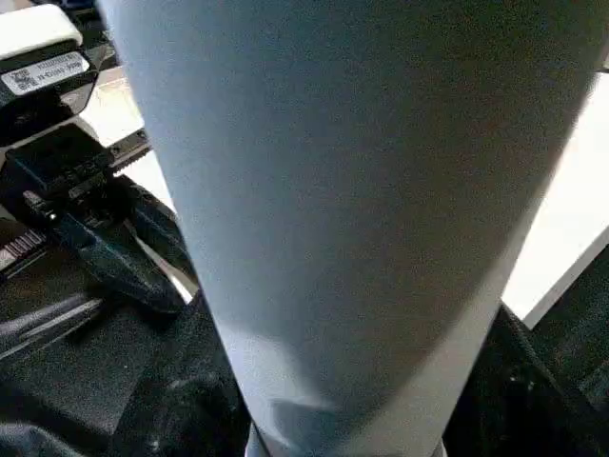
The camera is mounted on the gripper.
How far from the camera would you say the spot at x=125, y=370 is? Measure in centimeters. 18.0
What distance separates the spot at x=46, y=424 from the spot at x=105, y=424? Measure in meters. 0.028
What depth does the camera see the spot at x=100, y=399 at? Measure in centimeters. 17.1
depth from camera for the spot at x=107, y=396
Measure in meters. 0.171
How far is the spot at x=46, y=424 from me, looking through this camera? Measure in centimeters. 16.5
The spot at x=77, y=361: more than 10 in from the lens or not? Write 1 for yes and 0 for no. 0
